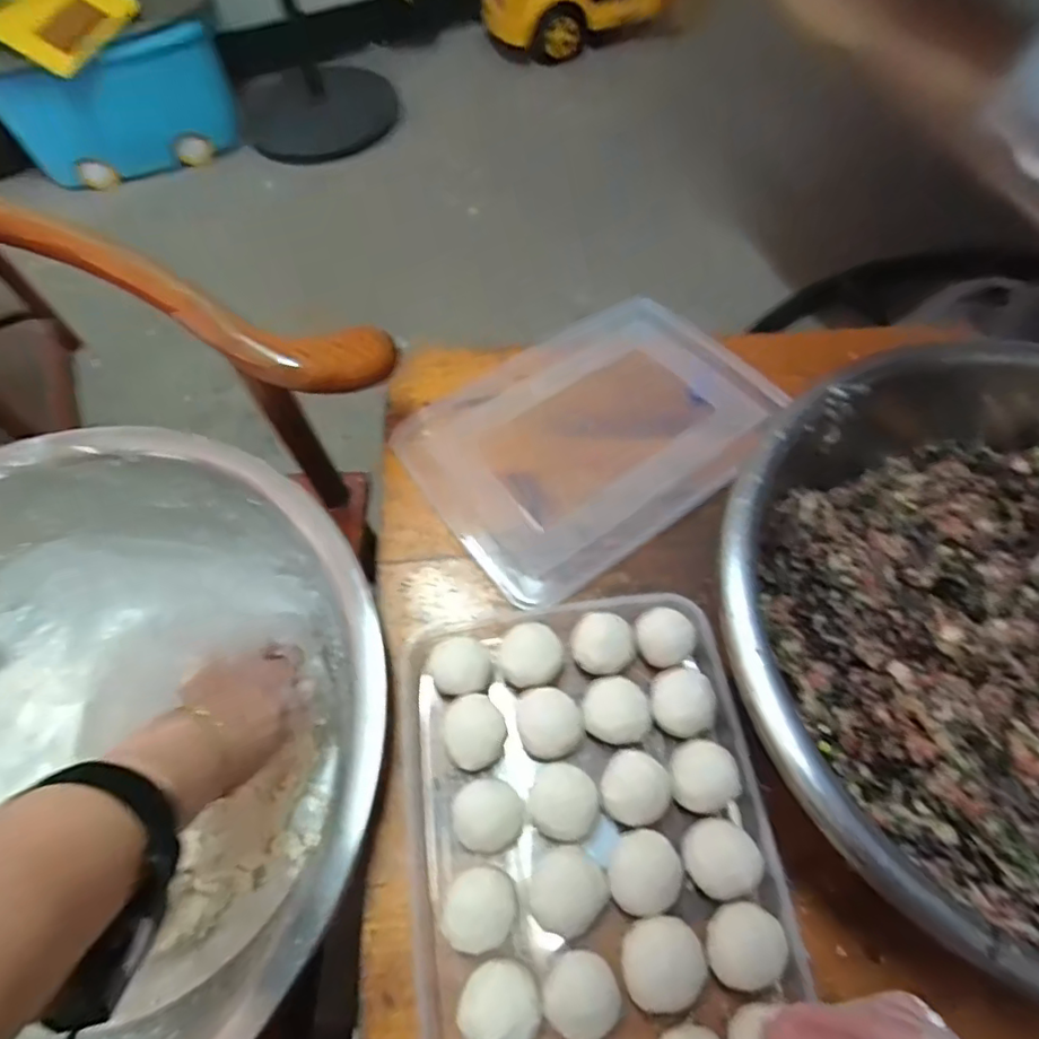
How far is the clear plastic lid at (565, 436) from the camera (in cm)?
56.5
